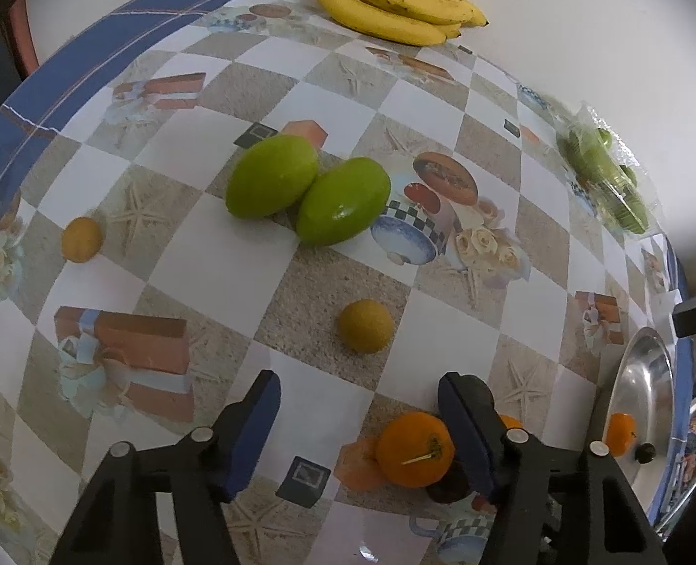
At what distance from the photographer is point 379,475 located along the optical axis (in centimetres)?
13.1

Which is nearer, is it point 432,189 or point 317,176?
point 317,176

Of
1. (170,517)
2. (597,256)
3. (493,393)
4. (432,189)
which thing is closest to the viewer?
(170,517)

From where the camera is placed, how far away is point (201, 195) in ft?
0.509

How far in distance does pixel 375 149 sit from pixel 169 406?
0.654 ft

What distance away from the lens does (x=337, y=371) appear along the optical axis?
14.4 cm

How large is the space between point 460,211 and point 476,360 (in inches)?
3.96

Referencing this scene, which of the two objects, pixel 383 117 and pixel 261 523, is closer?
pixel 261 523

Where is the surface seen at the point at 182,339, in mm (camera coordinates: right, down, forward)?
(-82, 28, 131)

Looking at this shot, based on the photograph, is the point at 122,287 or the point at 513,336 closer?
the point at 122,287

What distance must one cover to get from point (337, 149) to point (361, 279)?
0.090m

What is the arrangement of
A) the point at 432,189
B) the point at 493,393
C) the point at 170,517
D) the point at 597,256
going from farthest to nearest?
the point at 597,256
the point at 432,189
the point at 493,393
the point at 170,517

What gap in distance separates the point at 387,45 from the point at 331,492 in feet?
1.283

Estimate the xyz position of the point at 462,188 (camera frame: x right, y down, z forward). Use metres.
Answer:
(0.083, -0.069, 0.201)

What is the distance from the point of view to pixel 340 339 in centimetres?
15.0

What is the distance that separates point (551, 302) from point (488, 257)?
0.070 metres

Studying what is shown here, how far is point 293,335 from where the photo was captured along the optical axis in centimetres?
14.5

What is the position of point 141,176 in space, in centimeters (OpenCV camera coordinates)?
(-13.1, -6.9, 14.9)

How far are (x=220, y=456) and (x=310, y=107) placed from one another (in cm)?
21.6

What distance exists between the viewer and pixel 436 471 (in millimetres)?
110

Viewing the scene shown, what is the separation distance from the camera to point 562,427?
164 mm

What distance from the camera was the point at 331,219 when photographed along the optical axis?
14.1 cm

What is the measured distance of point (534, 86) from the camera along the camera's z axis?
12.11 inches
